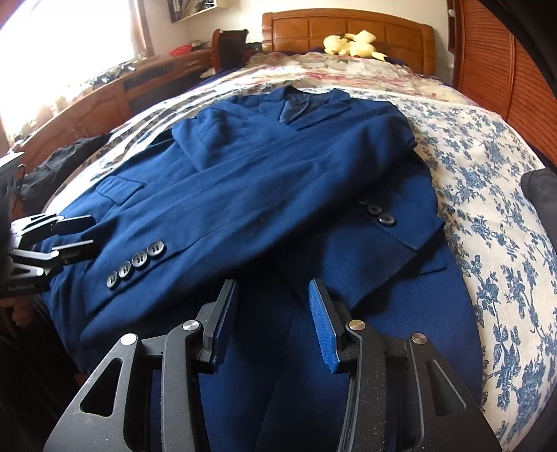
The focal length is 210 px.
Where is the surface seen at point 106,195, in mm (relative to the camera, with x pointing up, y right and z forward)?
(47, -227, 224)

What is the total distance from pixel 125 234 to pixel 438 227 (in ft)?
0.844

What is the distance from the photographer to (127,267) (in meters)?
0.126

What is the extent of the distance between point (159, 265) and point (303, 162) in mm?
148

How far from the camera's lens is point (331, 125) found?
10.66 inches

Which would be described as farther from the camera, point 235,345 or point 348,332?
point 235,345

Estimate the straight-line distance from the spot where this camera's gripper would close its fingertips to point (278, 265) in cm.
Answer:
1.5

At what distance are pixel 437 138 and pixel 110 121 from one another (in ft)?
4.807

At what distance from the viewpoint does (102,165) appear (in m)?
0.369

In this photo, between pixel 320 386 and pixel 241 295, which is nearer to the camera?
pixel 320 386

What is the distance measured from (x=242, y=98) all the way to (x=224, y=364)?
561mm

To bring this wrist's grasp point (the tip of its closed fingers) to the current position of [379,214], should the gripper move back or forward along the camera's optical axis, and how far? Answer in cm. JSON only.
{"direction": "forward", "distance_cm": 2.6}

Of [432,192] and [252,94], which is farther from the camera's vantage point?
[252,94]

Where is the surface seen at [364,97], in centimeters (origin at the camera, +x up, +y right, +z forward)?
(36.3, 25.0, 46.3)

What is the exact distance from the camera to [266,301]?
118 mm

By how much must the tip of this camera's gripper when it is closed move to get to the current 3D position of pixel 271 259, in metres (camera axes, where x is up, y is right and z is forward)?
(0.018, -0.002, 0.006)

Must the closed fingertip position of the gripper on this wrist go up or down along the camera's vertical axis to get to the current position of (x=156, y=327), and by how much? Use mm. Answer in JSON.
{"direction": "down", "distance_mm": 22}

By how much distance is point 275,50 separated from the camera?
1.344 meters

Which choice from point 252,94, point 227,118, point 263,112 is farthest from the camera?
point 252,94

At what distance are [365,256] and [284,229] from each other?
2.15 inches

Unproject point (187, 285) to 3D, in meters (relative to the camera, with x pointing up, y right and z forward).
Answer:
(-0.032, -0.050, 0.117)

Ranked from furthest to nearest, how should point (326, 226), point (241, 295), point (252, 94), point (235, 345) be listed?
1. point (252, 94)
2. point (326, 226)
3. point (241, 295)
4. point (235, 345)

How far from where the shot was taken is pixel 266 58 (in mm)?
1181

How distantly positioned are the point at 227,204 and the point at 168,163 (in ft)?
0.596

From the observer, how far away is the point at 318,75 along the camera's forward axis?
789 millimetres

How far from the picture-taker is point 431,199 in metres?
0.158

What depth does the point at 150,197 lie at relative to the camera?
0.190 metres
